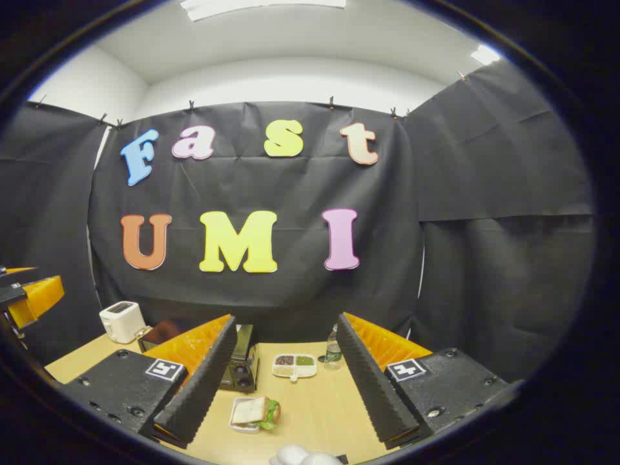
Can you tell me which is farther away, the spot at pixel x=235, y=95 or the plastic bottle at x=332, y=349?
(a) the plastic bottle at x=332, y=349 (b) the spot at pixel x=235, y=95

(b)

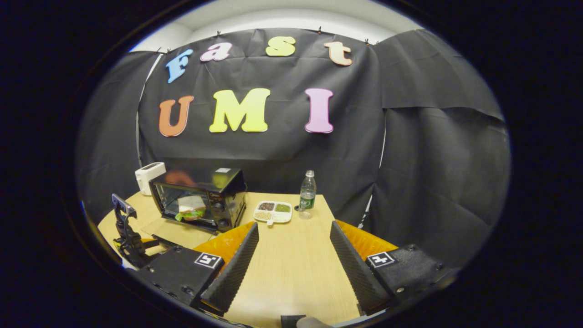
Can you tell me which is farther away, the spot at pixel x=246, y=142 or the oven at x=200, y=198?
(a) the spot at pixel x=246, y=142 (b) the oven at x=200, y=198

(a)

